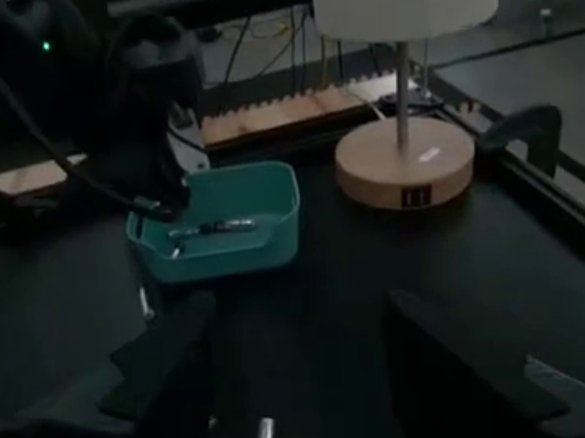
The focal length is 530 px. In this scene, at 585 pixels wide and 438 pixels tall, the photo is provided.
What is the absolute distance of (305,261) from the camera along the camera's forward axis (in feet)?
1.592

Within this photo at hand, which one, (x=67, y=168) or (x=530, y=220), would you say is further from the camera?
(x=530, y=220)

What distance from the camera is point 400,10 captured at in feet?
1.352

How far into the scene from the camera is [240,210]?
536 mm

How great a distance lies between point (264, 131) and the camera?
68.8 cm

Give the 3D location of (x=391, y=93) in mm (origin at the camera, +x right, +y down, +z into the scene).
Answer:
(128, -165, 711)

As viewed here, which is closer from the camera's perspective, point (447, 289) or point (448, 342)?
point (448, 342)

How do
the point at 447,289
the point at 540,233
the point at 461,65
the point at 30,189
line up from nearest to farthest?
the point at 447,289
the point at 540,233
the point at 30,189
the point at 461,65

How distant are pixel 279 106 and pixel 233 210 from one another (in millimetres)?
276

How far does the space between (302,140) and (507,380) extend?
601mm

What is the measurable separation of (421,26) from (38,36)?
11.04 inches

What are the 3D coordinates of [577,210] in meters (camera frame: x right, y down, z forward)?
(0.242, -0.007, 0.476)

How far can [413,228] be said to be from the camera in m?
0.505

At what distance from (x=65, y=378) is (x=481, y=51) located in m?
3.148

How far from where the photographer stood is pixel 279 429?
351mm

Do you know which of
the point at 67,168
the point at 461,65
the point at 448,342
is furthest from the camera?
the point at 461,65

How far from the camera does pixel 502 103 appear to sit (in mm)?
2538

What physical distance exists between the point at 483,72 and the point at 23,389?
2.891m

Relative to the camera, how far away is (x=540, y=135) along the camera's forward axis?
0.586 m

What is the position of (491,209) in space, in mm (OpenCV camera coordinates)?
(185, -9, 517)

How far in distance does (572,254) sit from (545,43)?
3045 millimetres

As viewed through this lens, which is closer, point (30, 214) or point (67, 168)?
point (67, 168)

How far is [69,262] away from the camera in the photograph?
52.4cm
